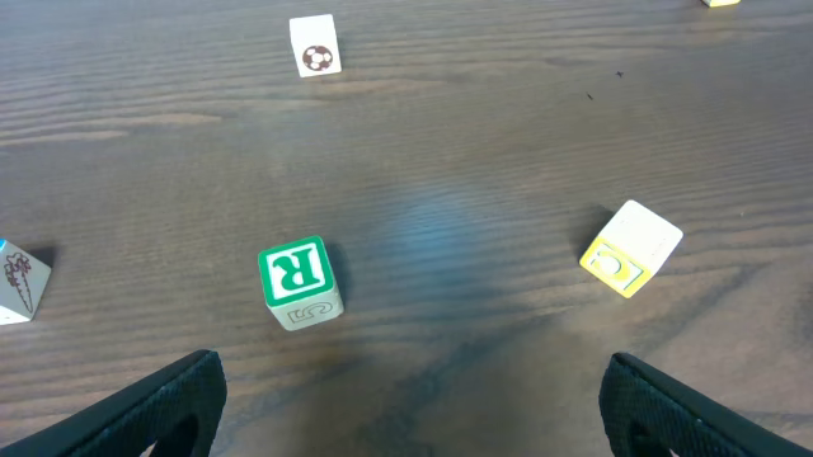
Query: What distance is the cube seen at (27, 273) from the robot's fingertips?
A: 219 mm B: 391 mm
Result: A: 219 mm
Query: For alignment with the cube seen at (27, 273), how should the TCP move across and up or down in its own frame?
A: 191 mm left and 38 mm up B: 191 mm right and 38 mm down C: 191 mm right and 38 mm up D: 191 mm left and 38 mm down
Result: D: 191 mm left and 38 mm down
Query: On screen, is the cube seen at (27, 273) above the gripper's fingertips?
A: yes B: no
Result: A: yes
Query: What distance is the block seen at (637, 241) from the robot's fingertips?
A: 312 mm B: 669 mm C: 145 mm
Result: C: 145 mm
